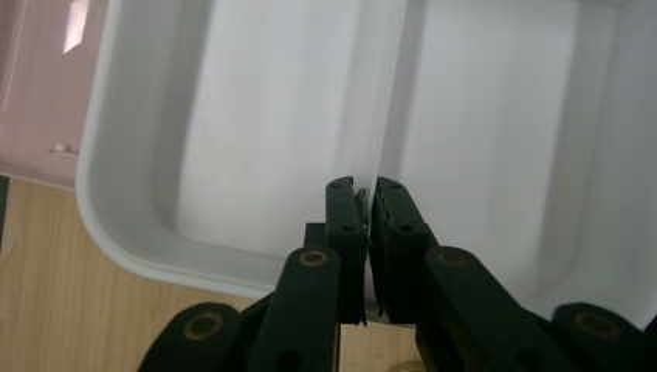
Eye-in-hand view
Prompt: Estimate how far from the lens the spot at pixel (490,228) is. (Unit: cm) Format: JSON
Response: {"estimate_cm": 19.1}

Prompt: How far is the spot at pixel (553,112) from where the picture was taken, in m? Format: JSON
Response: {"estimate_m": 0.185}

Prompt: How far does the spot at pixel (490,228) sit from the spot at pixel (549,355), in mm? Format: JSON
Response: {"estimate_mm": 153}

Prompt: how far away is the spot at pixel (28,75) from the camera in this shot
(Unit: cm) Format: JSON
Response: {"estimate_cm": 30.2}

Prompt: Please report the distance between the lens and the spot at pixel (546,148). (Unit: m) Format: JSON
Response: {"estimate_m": 0.186}

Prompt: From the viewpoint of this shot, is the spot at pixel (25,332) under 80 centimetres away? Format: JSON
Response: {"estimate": true}

